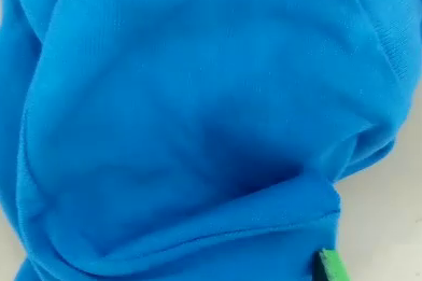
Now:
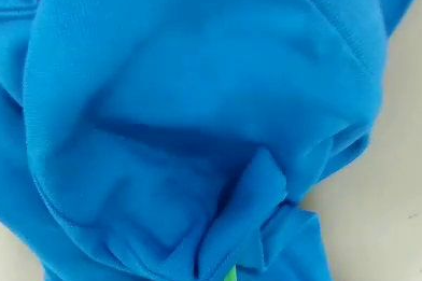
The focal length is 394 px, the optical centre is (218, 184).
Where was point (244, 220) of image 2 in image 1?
[291, 206]
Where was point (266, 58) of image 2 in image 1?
[336, 44]
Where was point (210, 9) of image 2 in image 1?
out of view
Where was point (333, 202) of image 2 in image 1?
[348, 201]
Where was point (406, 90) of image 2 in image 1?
out of view
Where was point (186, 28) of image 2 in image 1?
out of view
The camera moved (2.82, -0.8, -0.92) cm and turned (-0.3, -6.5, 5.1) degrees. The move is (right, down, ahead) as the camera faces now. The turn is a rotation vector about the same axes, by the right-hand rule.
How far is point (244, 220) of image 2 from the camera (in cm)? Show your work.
Same point in image 1: (291, 206)
Lens distortion: small
Corrected for the turn = (291, 206) rotated by (0.3, 6.5, -5.1) degrees = (340, 196)
Disparity in x = 340 − 244 = 96 px
Pixels from centre = 340 − 218 = 122 px
Depth = (focal length × move right − pixels from centre × move ahead) ÷ disparity = (394 × 2.82 − 122 × (-0.92)) ÷ 96 = (1111.08 − (-112.24)) ÷ 96 = 1223.32 ÷ 96 = 12.7 cm
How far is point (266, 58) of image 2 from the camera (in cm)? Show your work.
Same point in image 1: (336, 44)
Lens distortion: too large to triangulate
Depth ≈ 11.0 cm
